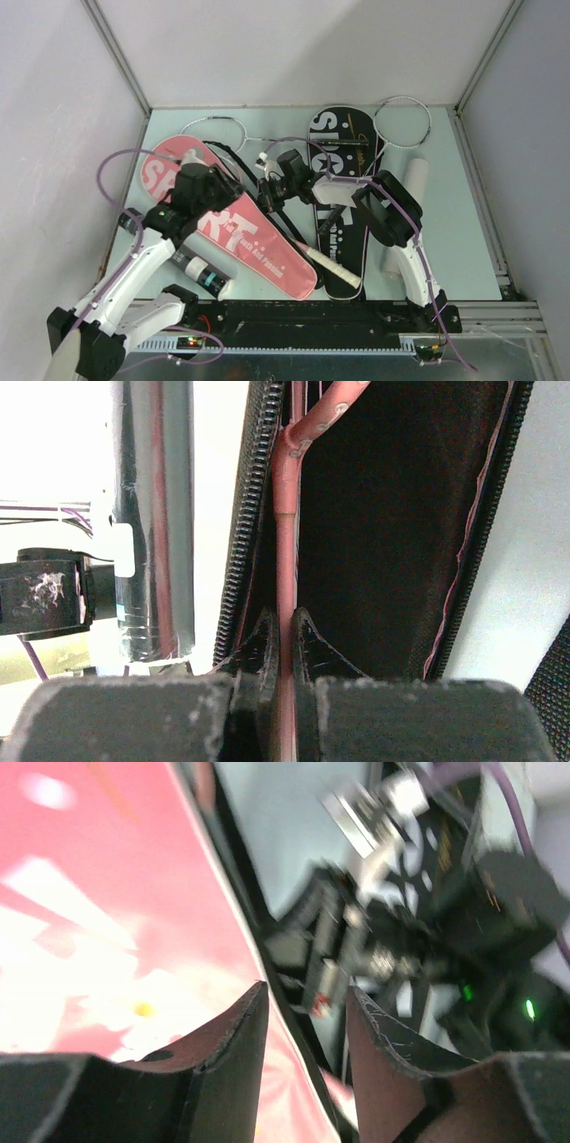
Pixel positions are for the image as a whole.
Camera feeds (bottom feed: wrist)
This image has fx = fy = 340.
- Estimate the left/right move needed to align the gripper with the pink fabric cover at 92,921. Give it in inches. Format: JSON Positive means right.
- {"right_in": -6.0}
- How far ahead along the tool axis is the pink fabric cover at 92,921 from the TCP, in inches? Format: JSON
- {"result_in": 3.5}
